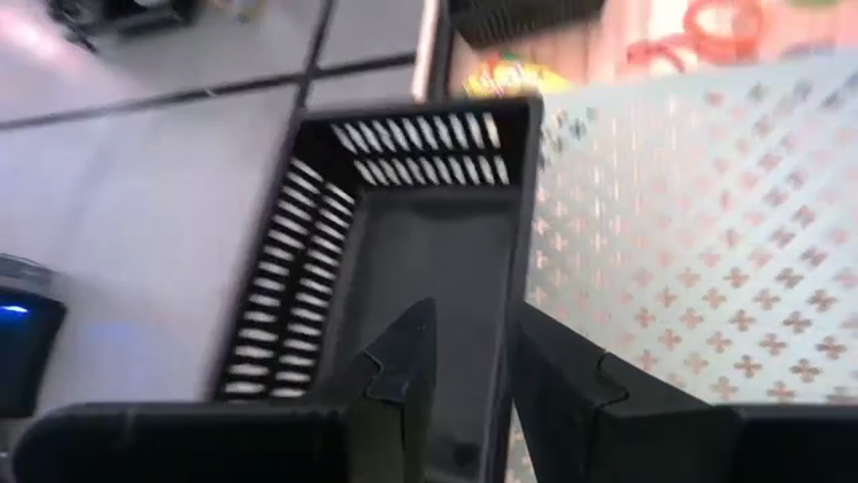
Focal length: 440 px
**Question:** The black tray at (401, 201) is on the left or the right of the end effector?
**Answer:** Left

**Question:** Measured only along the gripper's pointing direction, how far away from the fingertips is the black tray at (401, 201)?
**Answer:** 12.1 cm

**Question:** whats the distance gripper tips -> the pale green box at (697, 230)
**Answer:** 11.4 cm

